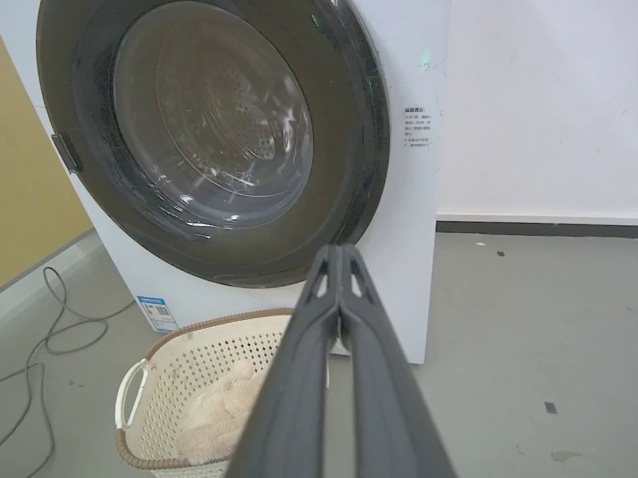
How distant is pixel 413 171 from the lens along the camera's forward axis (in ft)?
1.34

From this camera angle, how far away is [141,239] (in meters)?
0.56

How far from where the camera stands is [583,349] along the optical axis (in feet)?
2.03

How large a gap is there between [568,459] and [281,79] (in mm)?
701

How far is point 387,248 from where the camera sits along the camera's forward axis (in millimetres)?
485

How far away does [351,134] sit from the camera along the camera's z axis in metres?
0.37

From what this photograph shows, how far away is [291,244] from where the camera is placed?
1.624ft

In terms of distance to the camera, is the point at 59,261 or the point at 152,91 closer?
the point at 152,91

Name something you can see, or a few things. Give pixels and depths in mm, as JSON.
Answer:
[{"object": "door", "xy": [341, 133], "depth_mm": 380}]

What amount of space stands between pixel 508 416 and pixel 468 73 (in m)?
0.75

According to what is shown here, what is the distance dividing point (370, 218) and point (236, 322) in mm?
345

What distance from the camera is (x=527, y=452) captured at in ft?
1.60

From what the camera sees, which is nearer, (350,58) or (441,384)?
(350,58)

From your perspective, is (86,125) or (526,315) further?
(526,315)

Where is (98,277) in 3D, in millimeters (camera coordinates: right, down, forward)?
(-715, 127, 1073)

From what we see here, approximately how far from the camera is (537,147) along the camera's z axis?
81.6cm

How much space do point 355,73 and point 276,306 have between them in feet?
1.41

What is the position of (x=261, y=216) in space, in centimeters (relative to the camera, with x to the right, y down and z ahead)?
(-9.4, -3.7, 53.9)
